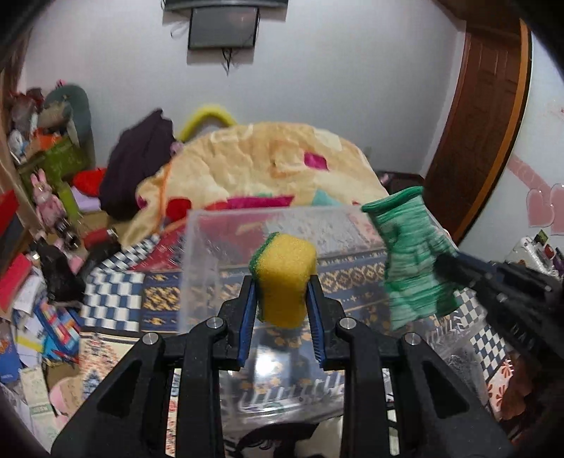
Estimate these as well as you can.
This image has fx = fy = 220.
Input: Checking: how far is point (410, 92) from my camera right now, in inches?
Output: Around 53.1 in
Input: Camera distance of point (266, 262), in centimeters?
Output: Around 10.6 cm
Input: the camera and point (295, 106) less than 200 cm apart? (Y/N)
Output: Y
